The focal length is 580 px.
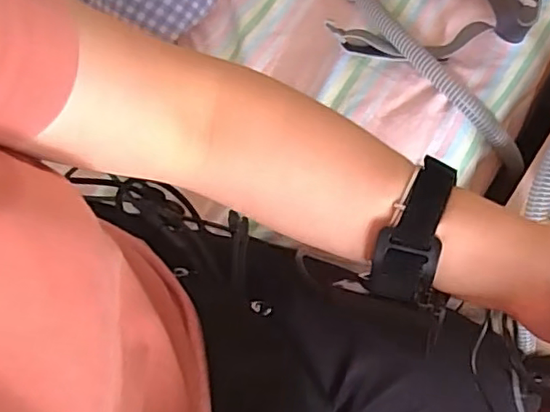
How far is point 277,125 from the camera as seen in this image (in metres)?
0.33

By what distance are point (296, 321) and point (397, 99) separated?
29.1 cm

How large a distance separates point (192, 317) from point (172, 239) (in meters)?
0.08

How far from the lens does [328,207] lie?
0.32 meters

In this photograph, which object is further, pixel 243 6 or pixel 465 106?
pixel 243 6

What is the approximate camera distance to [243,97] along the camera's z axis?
33.5cm

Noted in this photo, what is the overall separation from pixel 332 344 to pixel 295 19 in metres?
0.45

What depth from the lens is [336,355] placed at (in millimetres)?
509

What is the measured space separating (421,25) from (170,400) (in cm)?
49.8

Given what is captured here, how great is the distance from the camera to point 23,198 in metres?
0.25

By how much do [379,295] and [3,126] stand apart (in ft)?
0.71

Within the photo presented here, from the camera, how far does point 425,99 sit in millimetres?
634

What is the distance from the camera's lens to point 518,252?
302 millimetres

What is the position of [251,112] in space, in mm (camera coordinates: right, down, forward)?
(-12, -53, 334)

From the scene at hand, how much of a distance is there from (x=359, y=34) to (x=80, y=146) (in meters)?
0.45

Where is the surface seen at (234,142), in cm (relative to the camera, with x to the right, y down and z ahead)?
(-2.0, -3.6, 32.9)

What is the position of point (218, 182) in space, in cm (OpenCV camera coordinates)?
(-3.0, -1.4, 33.7)

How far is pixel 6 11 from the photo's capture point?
0.806 feet

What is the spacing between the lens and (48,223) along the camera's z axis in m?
0.25
